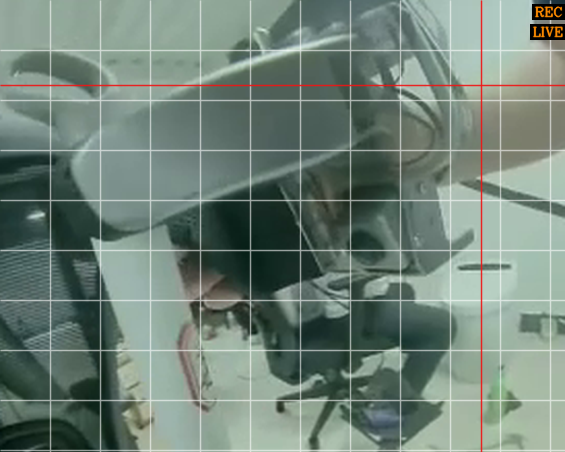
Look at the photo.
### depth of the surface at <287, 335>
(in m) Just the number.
1.20

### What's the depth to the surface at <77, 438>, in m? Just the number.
0.25

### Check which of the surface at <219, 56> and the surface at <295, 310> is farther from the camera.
surface at <219, 56>

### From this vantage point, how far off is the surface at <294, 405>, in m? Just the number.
1.52

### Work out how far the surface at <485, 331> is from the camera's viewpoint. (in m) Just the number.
1.34

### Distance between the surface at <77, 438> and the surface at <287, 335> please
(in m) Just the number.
1.00

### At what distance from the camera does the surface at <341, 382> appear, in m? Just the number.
1.40

